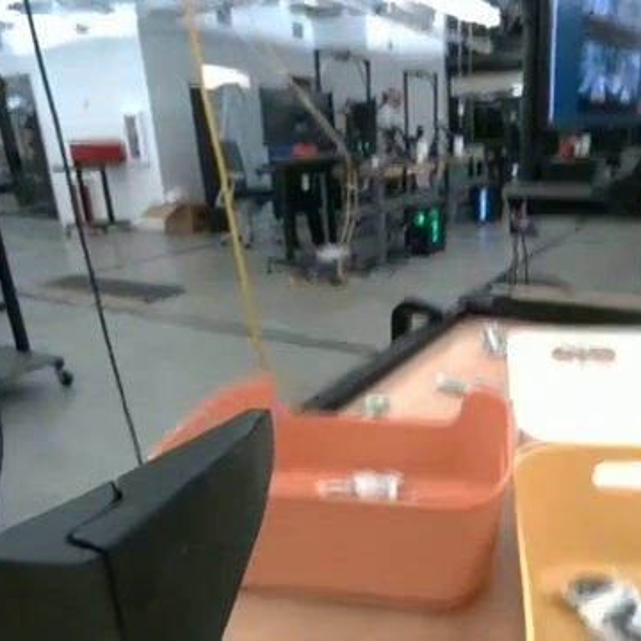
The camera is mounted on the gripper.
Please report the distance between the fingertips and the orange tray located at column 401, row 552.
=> 19.8 cm.
